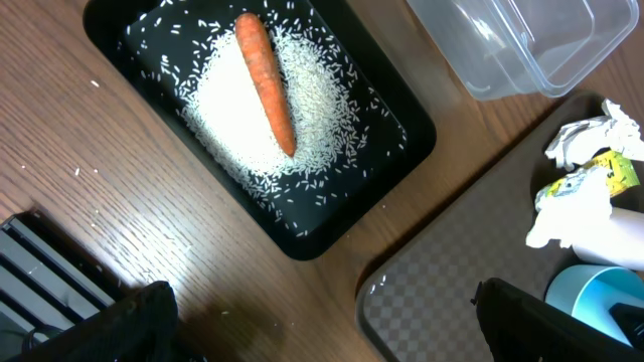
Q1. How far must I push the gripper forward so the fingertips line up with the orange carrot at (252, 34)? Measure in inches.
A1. 9.3 inches

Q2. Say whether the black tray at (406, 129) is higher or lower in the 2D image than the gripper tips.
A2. higher

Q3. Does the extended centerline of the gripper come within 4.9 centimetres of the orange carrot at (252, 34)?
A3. no

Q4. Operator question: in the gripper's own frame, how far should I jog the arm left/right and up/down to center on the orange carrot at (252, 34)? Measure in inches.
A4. left by 2.5 inches; up by 2.5 inches

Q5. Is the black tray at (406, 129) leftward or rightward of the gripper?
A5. right

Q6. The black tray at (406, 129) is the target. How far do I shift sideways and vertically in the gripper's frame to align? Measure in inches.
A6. right by 3.4 inches; down by 1.2 inches

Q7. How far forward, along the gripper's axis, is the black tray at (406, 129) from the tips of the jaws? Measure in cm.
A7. 26.2 centimetres

